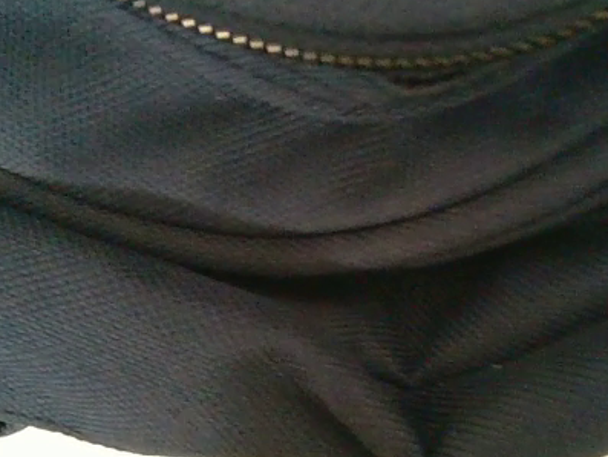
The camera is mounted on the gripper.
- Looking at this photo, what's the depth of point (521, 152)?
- 8.4 centimetres
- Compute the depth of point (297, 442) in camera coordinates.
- 9.0 centimetres
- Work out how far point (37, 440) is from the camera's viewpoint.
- 15.5 centimetres
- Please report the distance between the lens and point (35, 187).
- 9.3 centimetres
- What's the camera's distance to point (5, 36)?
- 8.6 centimetres
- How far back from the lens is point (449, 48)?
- 7.8 centimetres
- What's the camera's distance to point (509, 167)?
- 8.5 centimetres
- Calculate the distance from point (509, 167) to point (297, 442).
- 5.2 centimetres
